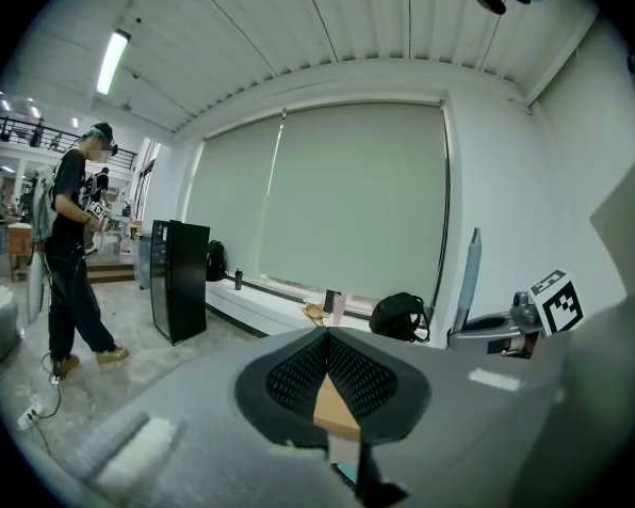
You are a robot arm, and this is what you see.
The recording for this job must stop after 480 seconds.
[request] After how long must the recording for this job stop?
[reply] The recording must stop after 480 seconds.
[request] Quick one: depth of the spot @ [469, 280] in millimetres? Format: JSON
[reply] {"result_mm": 172}
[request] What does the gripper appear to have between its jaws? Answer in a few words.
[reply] A tan, wood-coloured object
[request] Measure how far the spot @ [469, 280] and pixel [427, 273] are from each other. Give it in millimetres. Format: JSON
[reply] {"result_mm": 1171}
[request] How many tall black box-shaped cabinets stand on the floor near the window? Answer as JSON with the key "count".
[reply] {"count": 1}
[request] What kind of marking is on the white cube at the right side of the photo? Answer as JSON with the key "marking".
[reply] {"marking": "blocky black-and-white square marker"}
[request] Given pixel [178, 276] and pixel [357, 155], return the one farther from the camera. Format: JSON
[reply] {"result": "pixel [357, 155]"}
